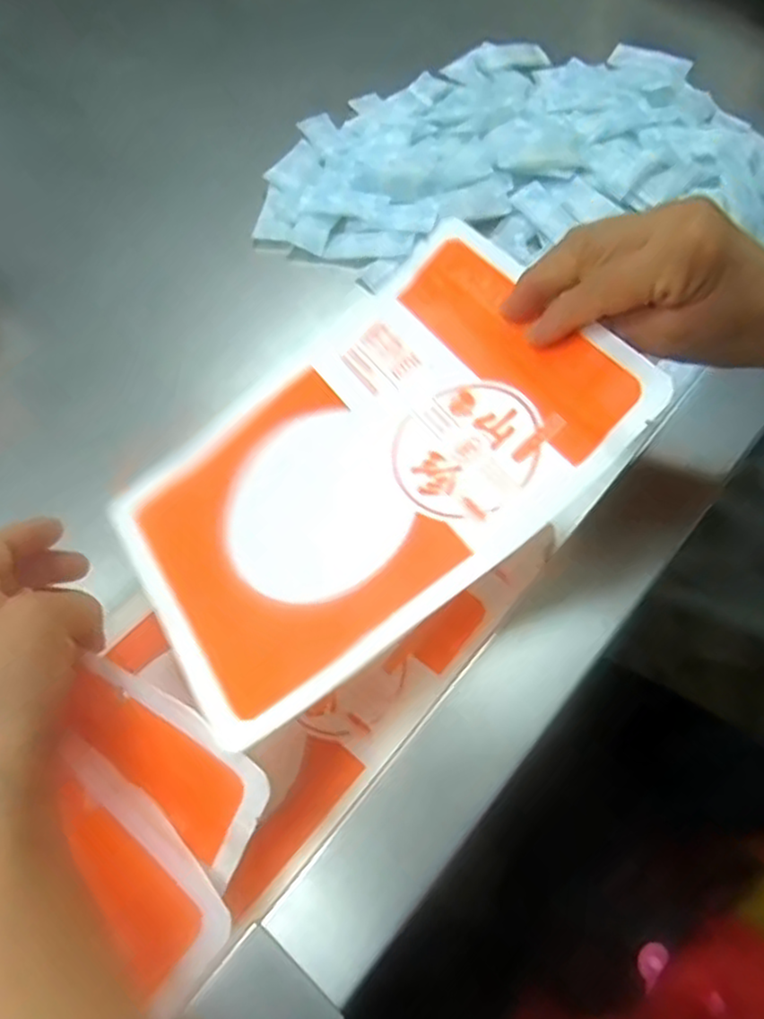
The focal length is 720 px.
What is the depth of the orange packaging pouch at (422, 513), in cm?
34.2
